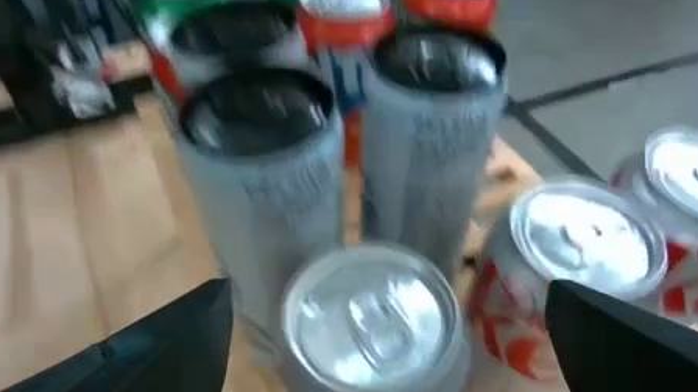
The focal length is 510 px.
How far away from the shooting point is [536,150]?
6.242 ft

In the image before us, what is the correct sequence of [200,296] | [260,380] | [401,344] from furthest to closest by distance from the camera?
1. [260,380]
2. [401,344]
3. [200,296]

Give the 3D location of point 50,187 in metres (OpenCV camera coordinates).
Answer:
(-0.349, -0.010, 0.594)

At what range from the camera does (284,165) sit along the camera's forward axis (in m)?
0.159

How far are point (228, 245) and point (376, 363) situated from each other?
73 mm

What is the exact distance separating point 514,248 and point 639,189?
0.218ft

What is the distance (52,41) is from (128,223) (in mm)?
248

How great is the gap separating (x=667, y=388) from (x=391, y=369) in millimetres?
84

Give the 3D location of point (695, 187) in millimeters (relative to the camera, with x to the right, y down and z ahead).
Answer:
(134, -3, 194)

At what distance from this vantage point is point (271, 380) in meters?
0.265

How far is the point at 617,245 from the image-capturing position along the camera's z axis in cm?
17.5

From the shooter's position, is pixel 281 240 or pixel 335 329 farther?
pixel 281 240

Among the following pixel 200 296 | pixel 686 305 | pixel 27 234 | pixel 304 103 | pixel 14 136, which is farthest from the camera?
pixel 14 136

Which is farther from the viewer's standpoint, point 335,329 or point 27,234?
point 27,234

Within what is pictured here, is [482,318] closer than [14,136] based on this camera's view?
Yes

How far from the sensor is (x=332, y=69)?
301 mm

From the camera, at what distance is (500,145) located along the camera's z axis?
1.308 ft

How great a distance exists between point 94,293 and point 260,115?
1.349 feet

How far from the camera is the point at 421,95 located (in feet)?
0.593

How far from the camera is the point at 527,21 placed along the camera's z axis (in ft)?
8.461

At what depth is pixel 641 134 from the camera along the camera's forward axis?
1964 millimetres

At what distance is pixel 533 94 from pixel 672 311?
2.100m

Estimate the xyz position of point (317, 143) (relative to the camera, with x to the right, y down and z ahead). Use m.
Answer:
(-0.010, -0.016, 0.162)
